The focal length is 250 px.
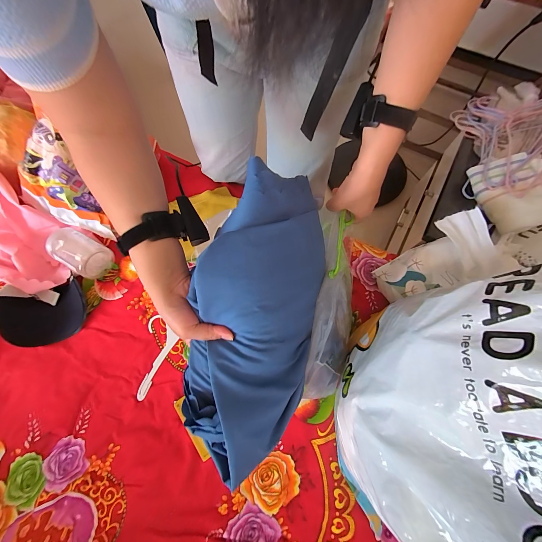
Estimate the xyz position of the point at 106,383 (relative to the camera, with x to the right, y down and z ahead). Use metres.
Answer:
(-0.359, 0.246, 0.541)

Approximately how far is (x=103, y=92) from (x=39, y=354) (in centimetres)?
59.5

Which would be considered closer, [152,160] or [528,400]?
[528,400]

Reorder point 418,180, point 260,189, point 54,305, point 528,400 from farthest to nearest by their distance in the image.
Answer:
1. point 418,180
2. point 54,305
3. point 260,189
4. point 528,400

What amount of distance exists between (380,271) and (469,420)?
36.0cm

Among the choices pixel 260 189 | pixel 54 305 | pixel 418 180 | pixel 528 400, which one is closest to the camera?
pixel 528 400

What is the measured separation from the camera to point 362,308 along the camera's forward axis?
0.577 m

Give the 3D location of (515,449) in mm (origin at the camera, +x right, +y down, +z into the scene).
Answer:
(206, 151, 208)

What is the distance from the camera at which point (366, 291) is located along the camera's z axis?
58.6 cm

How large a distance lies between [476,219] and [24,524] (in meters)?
1.044

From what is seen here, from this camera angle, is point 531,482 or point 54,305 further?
point 54,305

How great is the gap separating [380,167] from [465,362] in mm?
258

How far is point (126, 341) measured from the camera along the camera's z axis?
1.862ft

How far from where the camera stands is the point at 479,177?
575 mm

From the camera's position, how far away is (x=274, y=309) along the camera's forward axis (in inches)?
12.90

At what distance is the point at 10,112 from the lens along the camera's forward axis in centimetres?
53.6

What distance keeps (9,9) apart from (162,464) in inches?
25.40

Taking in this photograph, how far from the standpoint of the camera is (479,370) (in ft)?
0.737

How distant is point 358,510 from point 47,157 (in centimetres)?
91.7

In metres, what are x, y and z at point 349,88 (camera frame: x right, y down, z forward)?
(0.133, -0.308, 0.417)

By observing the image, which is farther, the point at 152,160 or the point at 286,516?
the point at 286,516

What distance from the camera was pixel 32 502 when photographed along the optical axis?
0.467 metres

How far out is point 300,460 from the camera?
1.622ft
